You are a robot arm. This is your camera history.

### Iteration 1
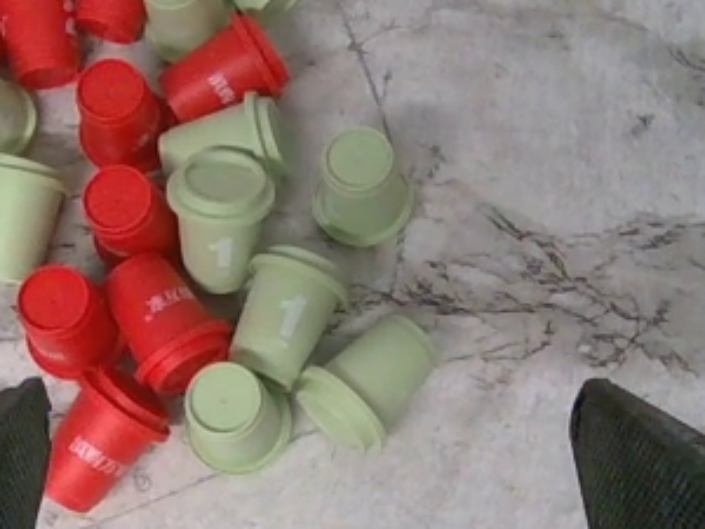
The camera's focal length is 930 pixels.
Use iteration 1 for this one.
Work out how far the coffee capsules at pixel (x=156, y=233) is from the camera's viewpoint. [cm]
approximately 31.7 cm

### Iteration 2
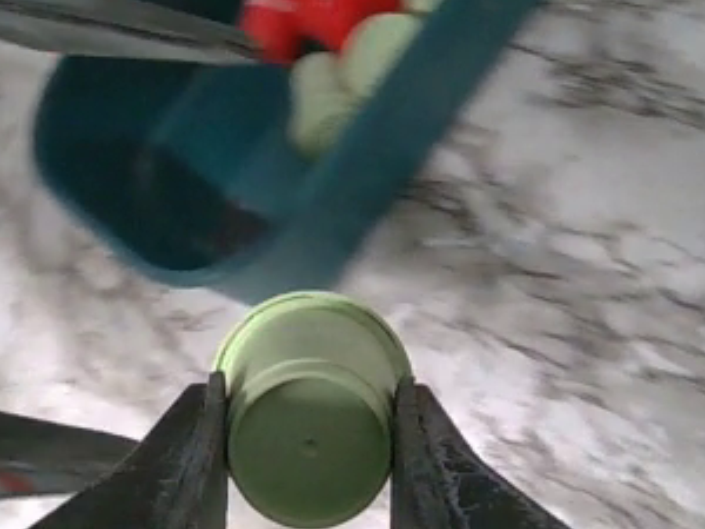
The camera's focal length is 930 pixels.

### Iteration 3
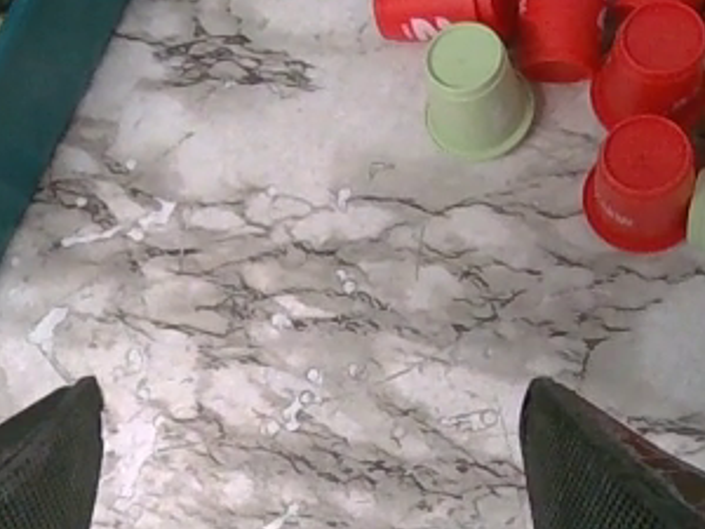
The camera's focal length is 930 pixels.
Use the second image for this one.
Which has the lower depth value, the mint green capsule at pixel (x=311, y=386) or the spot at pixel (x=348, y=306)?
the mint green capsule at pixel (x=311, y=386)

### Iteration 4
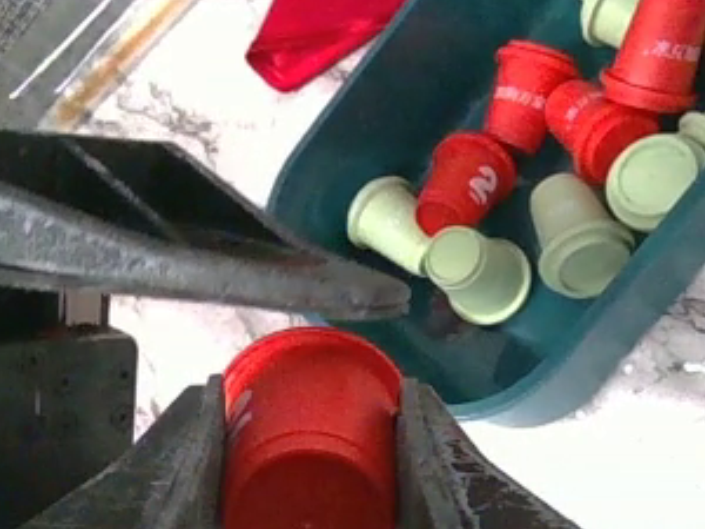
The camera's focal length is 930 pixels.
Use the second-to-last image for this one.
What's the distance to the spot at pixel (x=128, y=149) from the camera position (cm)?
approximately 35.3 cm
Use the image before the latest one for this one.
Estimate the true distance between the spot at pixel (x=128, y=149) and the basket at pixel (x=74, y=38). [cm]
approximately 4.5 cm
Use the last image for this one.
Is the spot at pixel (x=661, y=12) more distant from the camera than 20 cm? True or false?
true
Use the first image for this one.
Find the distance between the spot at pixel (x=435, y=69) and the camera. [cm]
approximately 37.2 cm
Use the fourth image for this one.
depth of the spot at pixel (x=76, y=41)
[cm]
approximately 59.5 cm
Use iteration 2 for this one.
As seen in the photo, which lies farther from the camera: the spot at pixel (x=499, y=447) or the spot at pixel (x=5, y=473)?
the spot at pixel (x=499, y=447)
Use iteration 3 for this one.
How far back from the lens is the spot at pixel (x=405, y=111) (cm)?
approximately 33.0 cm
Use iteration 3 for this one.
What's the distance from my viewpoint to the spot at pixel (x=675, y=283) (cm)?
approximately 28.9 cm
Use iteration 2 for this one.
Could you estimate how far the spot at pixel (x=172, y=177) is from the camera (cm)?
approximately 43.8 cm
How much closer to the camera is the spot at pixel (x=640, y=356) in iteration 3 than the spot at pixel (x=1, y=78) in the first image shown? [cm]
5.3 cm
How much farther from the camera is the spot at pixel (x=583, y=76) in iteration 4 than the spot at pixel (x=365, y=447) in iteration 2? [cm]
27.7 cm
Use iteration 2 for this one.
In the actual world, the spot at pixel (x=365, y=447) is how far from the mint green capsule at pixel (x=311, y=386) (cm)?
approximately 1.2 cm
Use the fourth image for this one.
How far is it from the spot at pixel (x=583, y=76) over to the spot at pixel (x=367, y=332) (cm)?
approximately 14.6 cm
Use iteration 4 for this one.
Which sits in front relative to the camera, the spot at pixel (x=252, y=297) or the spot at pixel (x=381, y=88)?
the spot at pixel (x=252, y=297)
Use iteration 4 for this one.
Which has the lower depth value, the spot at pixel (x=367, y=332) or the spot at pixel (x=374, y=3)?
the spot at pixel (x=367, y=332)
